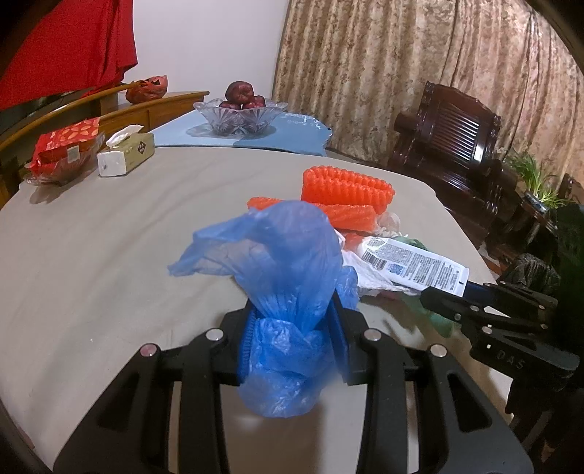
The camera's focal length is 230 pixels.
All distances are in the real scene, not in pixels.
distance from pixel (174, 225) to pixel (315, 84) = 226.8 cm
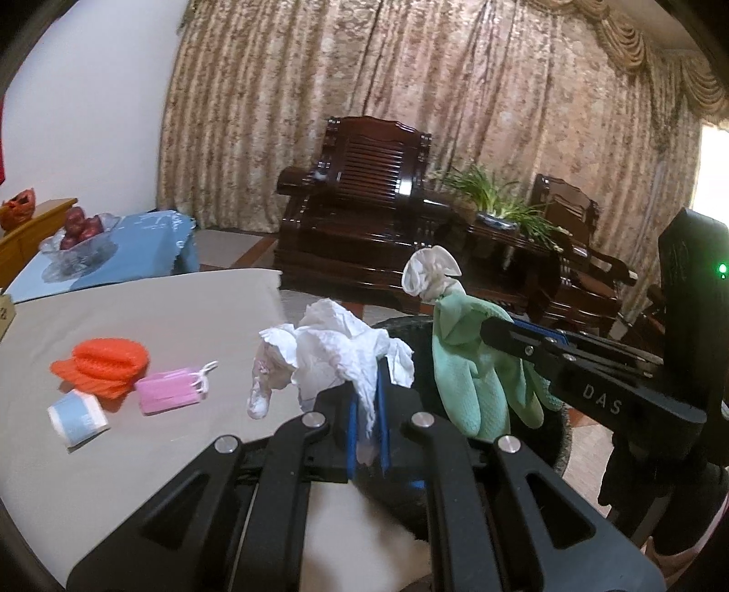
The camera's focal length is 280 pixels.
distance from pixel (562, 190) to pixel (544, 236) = 74.7 cm
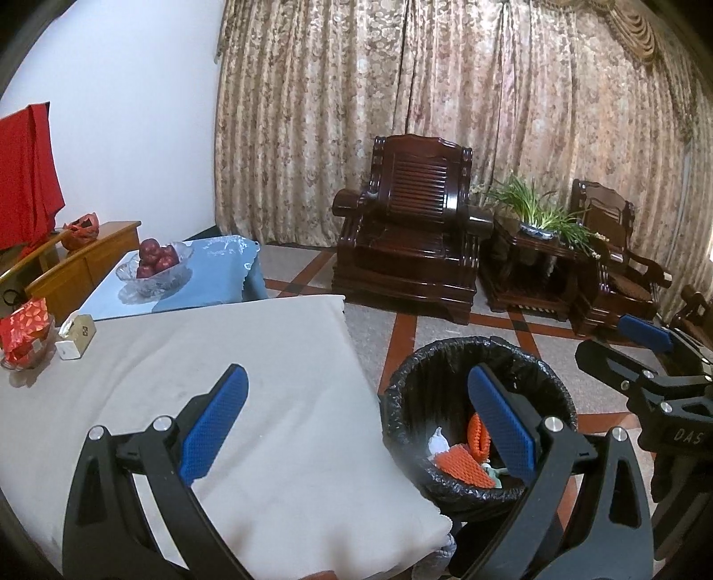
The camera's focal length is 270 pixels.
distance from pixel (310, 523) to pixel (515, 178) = 197.8 cm
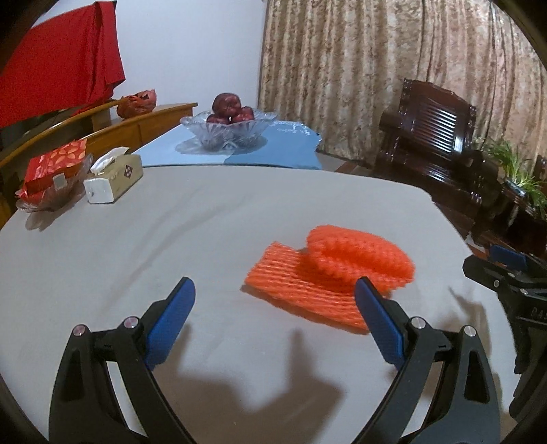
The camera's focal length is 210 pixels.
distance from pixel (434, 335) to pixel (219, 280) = 19.1 cm
